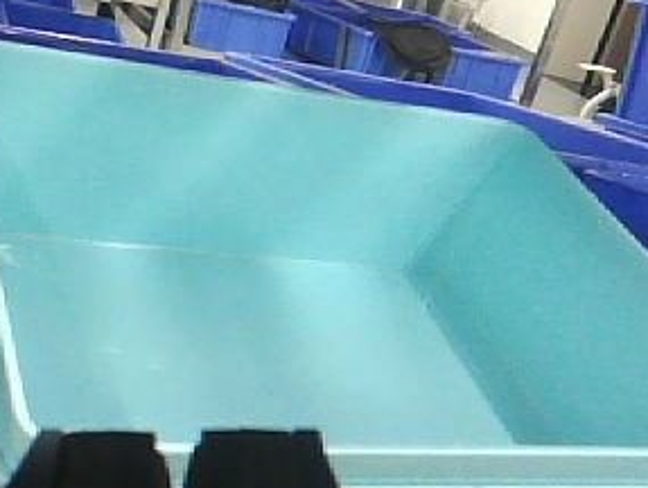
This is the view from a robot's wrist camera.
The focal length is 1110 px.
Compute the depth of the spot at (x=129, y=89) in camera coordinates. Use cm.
50.2
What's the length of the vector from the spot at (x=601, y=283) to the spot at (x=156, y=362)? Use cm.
21.0
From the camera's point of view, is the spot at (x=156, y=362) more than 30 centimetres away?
yes
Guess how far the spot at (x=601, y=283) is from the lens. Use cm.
54.5
